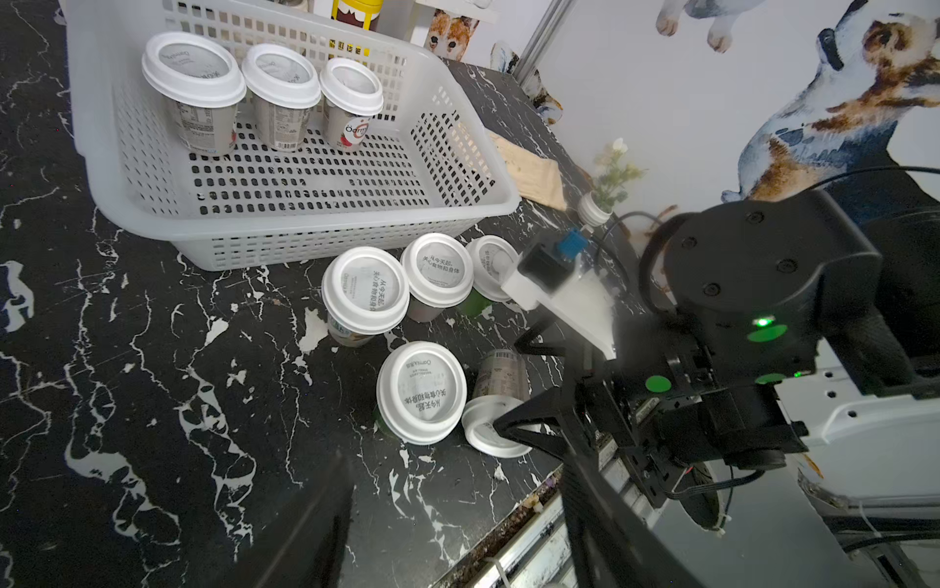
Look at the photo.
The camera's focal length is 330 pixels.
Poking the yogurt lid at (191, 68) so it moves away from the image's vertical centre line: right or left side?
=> Right.
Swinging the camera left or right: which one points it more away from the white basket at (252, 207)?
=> Right.
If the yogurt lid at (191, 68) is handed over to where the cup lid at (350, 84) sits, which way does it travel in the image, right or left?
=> Right.
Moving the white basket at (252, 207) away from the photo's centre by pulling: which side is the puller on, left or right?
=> Left.
